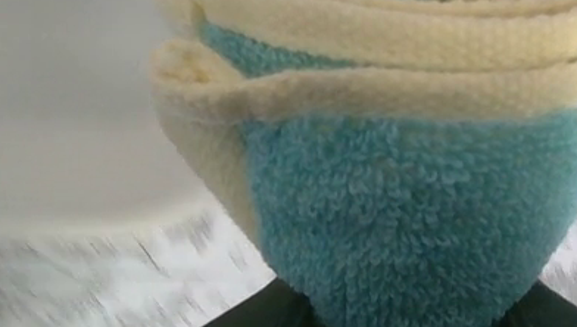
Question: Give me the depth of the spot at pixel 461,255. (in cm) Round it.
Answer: 9 centimeters

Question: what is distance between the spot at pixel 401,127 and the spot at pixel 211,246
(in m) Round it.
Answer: 0.24 meters

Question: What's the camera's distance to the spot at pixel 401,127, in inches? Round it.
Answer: 3 inches

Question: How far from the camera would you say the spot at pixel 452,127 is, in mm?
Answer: 83 millimeters

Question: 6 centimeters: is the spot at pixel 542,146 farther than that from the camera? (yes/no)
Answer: yes

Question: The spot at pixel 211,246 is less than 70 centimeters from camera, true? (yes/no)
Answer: yes

